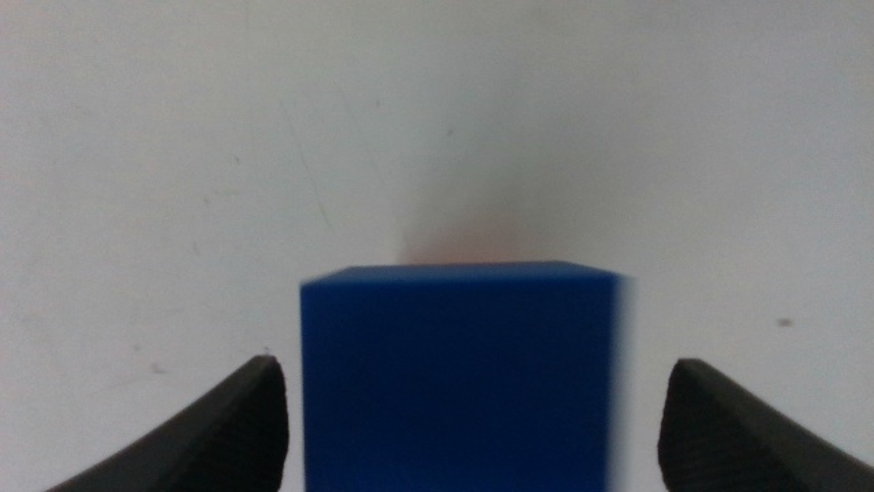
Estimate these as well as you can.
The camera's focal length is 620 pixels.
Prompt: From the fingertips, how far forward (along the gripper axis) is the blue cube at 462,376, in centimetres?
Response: 2.4

